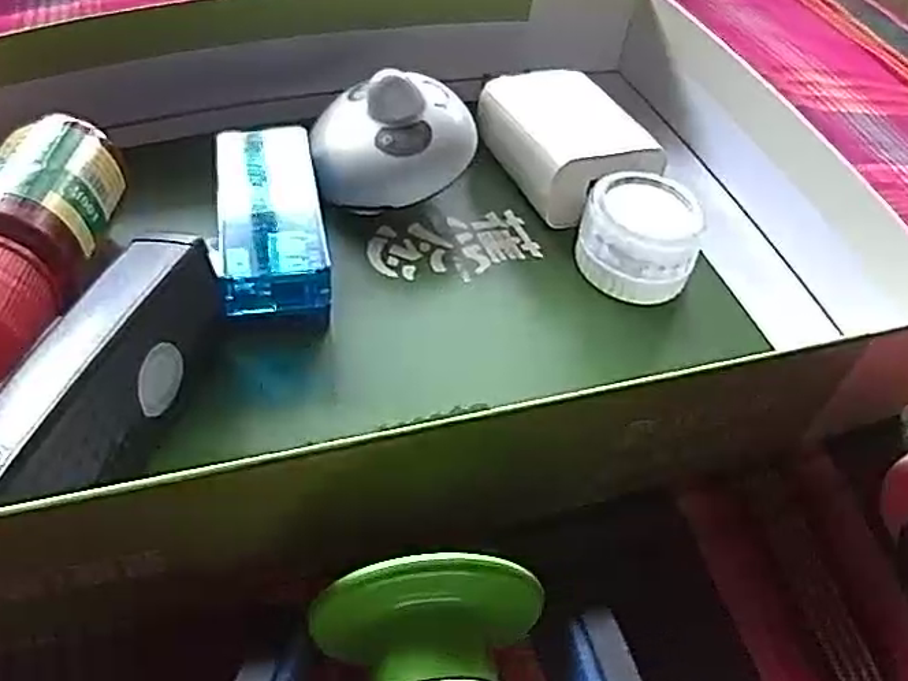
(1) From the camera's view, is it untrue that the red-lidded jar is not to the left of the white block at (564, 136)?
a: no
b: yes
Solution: b
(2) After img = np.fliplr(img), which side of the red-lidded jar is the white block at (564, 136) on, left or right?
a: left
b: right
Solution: a
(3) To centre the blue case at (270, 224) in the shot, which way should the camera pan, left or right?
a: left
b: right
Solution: a
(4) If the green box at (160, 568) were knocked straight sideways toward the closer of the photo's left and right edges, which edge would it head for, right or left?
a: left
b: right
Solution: a
